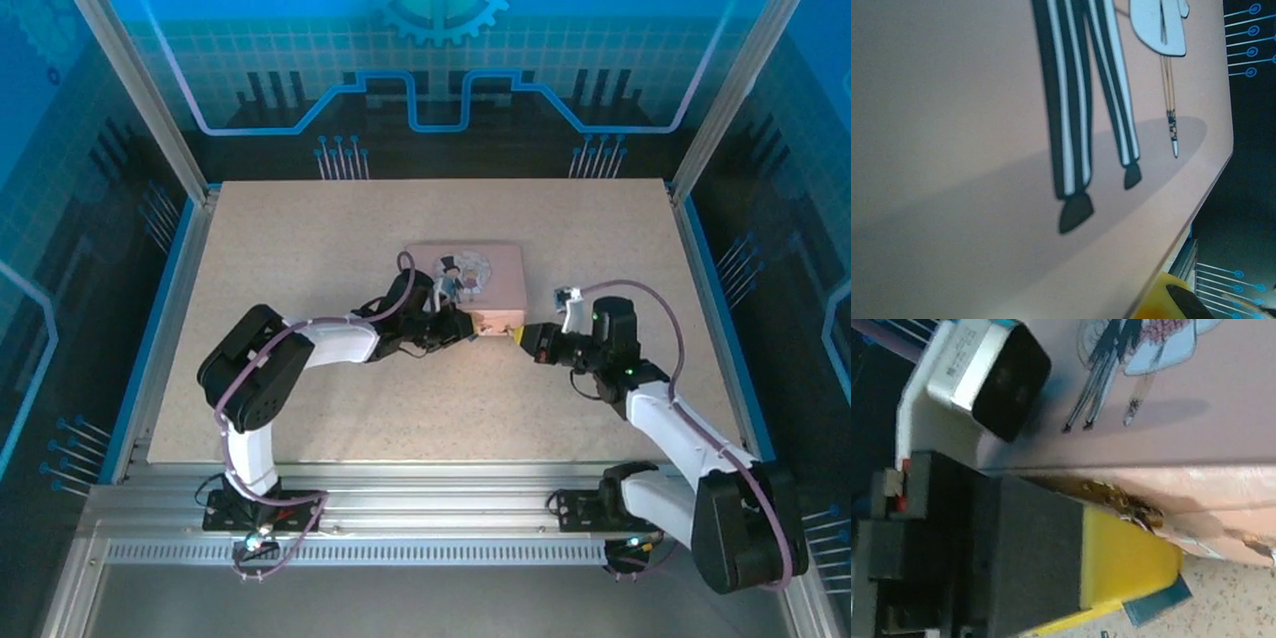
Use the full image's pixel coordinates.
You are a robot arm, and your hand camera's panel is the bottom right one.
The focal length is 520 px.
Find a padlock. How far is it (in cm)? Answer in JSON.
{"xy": [1160, 596], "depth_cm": 18.8}
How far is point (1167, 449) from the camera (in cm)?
15.9
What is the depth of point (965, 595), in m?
0.185
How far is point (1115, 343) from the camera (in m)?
0.211
